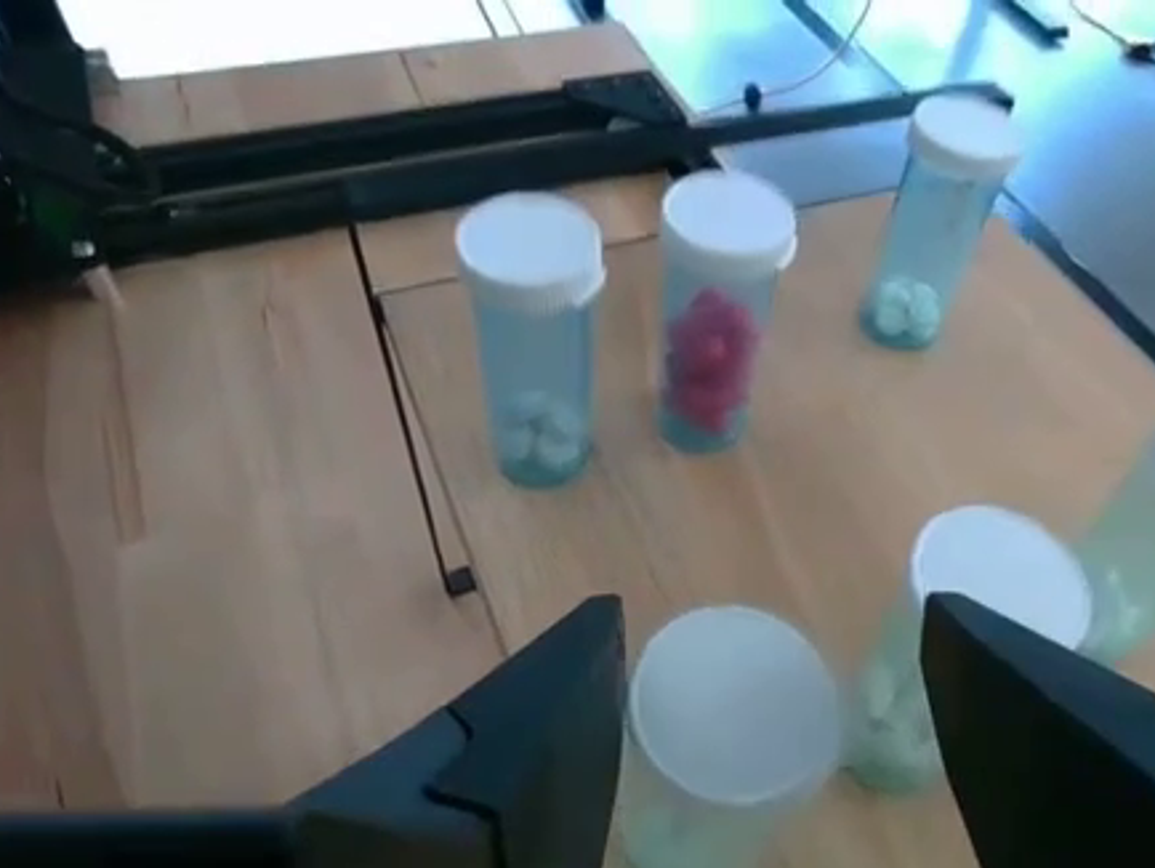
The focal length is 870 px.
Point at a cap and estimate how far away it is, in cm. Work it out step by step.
Pixel: (525, 238)
Edge pixels: (459, 252), (600, 252)
Size in pixels = 600 − 459 = 141 px
Real size ≈ 2.5 cm
Distance from the camera = focal length × real size / size in pixels = 870 × 2.5 / 141 = 15.4 cm
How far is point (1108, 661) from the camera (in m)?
0.19
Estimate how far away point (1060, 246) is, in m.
1.96
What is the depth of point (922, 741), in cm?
15.7
